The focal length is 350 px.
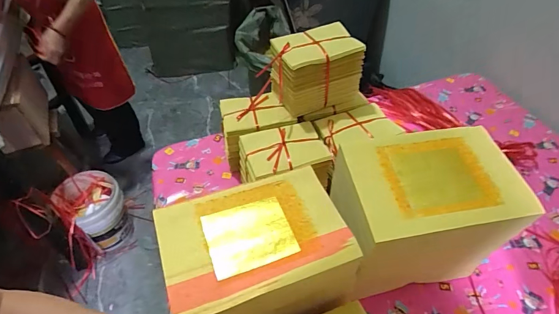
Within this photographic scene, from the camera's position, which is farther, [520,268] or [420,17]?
[420,17]

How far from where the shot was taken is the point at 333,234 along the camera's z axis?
1.476ft

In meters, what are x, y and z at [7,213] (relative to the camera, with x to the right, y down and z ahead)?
(-1.135, 0.235, 1.477)

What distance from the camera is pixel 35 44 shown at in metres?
1.16

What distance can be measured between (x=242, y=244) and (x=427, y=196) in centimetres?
25.2

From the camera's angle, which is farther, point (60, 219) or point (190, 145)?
point (60, 219)

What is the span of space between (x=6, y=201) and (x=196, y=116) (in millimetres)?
1004

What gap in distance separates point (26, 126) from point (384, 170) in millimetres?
1226

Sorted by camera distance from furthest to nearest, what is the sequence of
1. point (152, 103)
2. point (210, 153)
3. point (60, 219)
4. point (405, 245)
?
point (152, 103)
point (60, 219)
point (210, 153)
point (405, 245)

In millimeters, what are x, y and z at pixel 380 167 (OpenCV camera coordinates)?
(143, 15, 500)

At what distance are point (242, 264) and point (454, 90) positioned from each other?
83.9cm

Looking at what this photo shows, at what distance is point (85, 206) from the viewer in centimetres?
144.2

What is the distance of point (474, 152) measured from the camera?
518 millimetres

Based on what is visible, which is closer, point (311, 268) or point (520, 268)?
point (311, 268)

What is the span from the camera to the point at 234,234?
456mm

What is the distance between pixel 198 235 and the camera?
1.496 ft

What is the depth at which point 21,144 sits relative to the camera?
1.24 metres

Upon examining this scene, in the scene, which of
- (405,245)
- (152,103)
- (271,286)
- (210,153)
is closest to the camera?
(271,286)

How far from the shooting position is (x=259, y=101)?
0.79 m

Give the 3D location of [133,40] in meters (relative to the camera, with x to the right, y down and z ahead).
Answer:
(-0.960, -0.762, 2.325)

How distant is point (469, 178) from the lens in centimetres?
48.9

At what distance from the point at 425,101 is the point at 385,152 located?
47.7cm

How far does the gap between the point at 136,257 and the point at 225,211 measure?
1.20 meters
